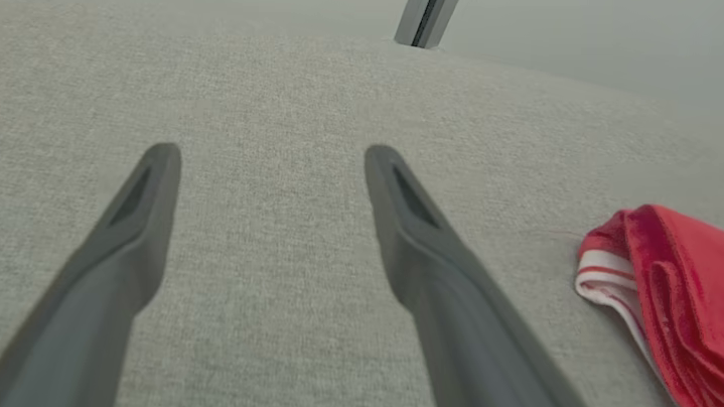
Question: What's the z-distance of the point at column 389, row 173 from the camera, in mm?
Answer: Roughly 95 mm.

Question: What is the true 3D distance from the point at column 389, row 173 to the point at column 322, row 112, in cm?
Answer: I'd say 18.4 cm.

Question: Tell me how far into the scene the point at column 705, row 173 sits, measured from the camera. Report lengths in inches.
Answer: The point at column 705, row 173 sits about 13.4 in away.

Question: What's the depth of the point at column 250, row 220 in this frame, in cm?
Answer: It's about 20.3 cm away.

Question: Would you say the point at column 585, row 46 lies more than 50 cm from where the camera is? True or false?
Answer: true

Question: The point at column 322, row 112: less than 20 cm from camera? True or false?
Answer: false

